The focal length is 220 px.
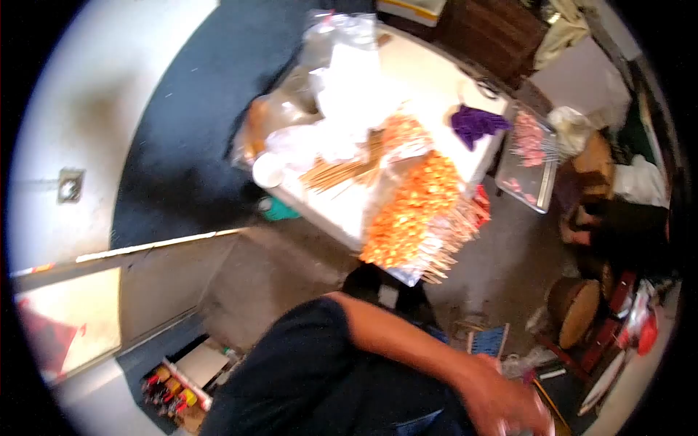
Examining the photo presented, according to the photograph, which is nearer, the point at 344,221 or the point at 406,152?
the point at 406,152

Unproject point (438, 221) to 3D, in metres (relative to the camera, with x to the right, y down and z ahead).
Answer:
(0.286, -0.006, 0.663)

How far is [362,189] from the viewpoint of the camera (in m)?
0.693

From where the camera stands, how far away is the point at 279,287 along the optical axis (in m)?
1.355

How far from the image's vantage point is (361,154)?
2.279 feet

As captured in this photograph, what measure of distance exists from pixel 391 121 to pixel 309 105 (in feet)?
0.866

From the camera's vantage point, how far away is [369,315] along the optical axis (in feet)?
0.860

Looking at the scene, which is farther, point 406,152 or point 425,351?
point 406,152

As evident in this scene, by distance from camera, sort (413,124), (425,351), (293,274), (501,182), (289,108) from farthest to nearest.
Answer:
(293,274) > (501,182) > (289,108) > (413,124) > (425,351)

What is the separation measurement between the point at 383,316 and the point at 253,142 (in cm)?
70.0

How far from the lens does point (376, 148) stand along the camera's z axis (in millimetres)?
684

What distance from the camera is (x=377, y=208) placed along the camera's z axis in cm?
70.4

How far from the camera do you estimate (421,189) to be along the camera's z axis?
0.607 metres

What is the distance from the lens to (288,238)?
1.260 meters

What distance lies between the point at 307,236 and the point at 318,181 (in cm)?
57.7

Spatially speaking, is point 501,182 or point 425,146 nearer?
point 425,146

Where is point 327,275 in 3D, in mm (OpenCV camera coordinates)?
(-124, 316, 1330)

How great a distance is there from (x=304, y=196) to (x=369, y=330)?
0.578 metres

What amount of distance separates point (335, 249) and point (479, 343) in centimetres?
96.9

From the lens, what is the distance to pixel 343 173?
71.7 centimetres

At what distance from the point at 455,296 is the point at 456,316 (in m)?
0.135

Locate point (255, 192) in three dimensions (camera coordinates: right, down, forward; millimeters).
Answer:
(-462, -155, 1049)

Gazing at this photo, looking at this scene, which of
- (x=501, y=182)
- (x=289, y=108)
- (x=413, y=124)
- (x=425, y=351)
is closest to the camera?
(x=425, y=351)
